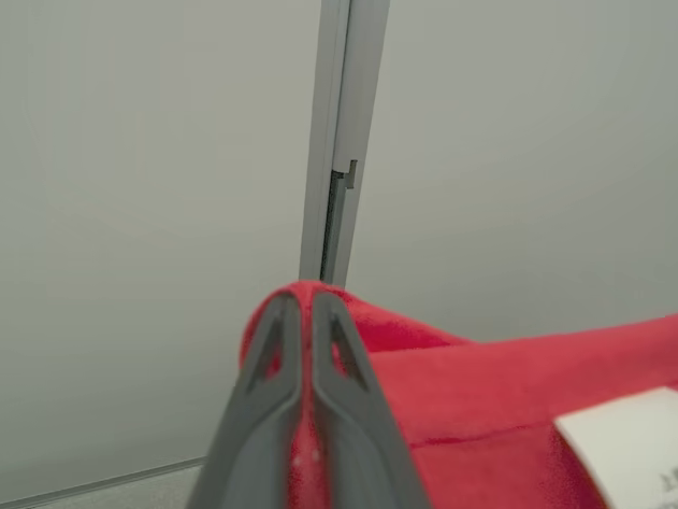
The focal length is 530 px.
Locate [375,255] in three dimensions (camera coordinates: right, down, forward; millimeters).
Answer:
(46, 2, 665)

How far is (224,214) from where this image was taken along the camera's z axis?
0.564 meters

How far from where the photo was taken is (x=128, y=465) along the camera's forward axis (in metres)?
0.669

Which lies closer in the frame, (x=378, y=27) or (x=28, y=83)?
(x=28, y=83)

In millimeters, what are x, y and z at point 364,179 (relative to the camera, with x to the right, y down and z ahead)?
(29, -86, 610)

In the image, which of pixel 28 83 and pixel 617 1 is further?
pixel 617 1

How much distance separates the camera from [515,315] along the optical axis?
0.806 metres

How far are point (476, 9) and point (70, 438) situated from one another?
67.6 centimetres

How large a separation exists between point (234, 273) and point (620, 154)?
0.539m

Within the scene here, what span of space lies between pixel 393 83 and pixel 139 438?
0.530 metres

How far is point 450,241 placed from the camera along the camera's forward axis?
27.40 inches

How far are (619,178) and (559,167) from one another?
4.40 inches

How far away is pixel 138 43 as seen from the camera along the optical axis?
1.516ft

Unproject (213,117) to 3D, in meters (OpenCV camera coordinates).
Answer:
(-0.123, -0.133, 0.515)

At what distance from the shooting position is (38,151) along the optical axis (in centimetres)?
47.1

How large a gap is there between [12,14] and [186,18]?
14.0cm

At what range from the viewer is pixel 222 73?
50.0 centimetres

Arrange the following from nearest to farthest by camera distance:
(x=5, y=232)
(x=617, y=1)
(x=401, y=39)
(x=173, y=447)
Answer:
(x=5, y=232), (x=401, y=39), (x=617, y=1), (x=173, y=447)

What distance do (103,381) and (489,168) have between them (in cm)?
53.2

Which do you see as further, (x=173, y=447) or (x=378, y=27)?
(x=173, y=447)

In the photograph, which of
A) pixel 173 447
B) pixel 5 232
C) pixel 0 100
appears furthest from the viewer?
pixel 173 447

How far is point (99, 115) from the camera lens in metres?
0.477

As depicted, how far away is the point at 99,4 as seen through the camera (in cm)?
43.8
